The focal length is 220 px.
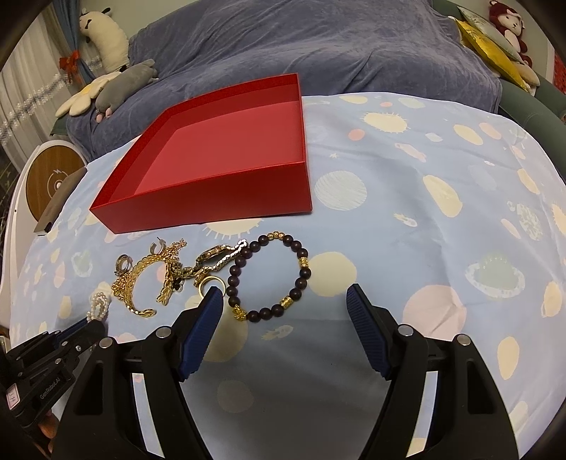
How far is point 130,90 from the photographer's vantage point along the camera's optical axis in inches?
30.90

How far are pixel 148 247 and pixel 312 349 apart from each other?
0.576ft

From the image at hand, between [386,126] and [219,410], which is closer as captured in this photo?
[219,410]

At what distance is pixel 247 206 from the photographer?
16.7 centimetres

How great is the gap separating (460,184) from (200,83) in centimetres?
87.0

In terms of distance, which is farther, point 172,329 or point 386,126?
point 386,126

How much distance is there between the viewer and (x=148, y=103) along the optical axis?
2.287 ft

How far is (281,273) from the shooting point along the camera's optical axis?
0.15 meters

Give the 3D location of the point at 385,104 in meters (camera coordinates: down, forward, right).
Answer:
(-0.197, 0.276, 0.161)

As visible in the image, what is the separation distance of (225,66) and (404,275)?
90.3 centimetres

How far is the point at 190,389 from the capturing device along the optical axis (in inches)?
4.21

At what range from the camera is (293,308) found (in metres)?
0.13

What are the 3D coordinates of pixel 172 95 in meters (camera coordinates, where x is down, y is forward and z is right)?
(-0.551, 0.681, -0.455)

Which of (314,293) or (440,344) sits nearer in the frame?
(440,344)

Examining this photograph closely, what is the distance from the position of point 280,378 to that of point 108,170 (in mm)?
468

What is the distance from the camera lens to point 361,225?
0.16m

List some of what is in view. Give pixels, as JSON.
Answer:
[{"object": "gold ring", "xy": [210, 283]}, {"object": "dark bead bracelet", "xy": [270, 278]}]

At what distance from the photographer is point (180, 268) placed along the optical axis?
16.5 cm
